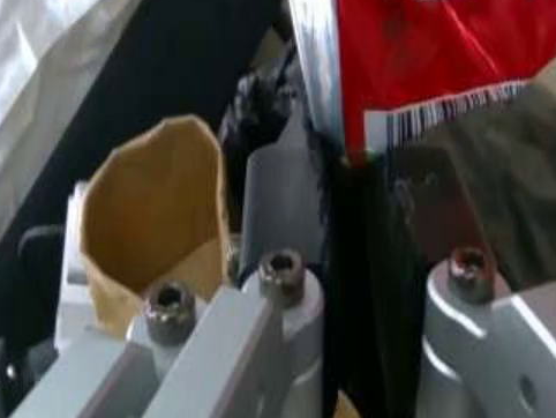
### how far the surface at <197, 46> from the surface at <122, 23>
In cm, please. A rough figure will do.
9 cm.

### Estimate how far from the lens the surface at <441, 409> is. In cm, please. A rough figure will do.
9 cm.

### What's the range from the camera to the surface at <148, 193>? In cm, please. A rough figure will do.
26 cm.

